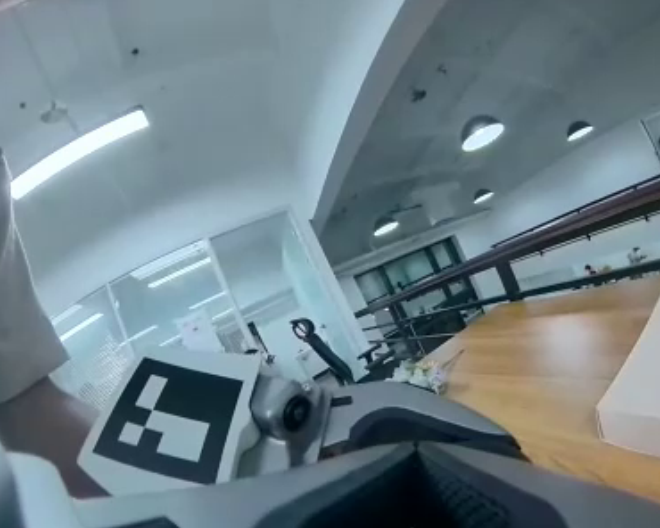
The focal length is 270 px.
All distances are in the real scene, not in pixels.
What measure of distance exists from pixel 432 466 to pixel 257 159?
3229 mm

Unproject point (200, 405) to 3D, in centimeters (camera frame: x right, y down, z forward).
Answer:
(-5.9, 5.8, 10.8)

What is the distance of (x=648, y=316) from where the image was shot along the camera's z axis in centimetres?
27.5

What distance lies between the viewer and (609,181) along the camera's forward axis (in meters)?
3.334

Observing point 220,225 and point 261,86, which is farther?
point 220,225

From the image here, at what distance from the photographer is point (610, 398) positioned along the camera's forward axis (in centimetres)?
15.7

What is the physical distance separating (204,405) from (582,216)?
3.333 feet

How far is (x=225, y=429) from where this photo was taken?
101 millimetres

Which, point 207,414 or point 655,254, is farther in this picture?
point 655,254

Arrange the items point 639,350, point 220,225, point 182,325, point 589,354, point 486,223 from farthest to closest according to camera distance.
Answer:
1. point 486,223
2. point 220,225
3. point 182,325
4. point 589,354
5. point 639,350

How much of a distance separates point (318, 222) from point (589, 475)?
3.138 meters

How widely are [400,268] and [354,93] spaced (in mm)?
4482

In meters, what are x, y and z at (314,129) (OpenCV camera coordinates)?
(-0.162, -1.095, 2.202)

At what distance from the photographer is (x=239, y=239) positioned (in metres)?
3.037

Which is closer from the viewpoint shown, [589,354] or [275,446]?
[275,446]

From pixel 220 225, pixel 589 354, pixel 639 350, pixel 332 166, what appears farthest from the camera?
pixel 220 225

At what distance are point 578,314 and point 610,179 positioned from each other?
223.91 inches

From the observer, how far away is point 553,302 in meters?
0.642

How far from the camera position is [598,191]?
140.38 inches

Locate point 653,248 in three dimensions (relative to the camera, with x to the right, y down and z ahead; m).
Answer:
(5.418, -0.580, 2.521)

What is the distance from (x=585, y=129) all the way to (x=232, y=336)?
6140 millimetres

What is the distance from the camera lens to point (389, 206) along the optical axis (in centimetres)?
557.0

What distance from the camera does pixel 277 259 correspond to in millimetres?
3569
